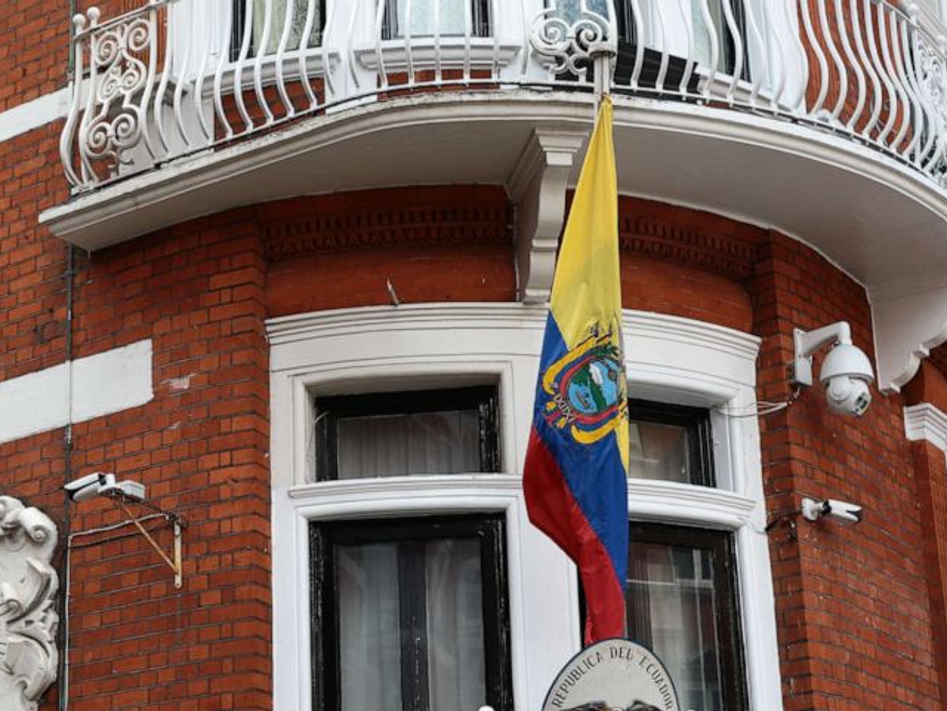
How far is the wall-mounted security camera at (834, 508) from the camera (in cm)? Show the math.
Edges: (799, 508), (862, 513)
Actual size ≈ 29.2 cm
Apparent size = sqrt((862 - 799)^2 + (513 - 508)^2) = 63 px
Focal length ≈ 1870 px
Depth = focal length * actual size / apparent size = 1870 * 29.2 / 63 = 866.7 cm
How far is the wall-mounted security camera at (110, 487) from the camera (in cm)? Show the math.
Edges: (63, 488), (145, 487)
Actual size ≈ 36.5 cm
Apparent size = sqrt((145 - 63)^2 + (488 - 487)^2) = 82 px
Depth = focal length * actual size / apparent size = 1870 * 36.5 / 82 = 832.4 cm
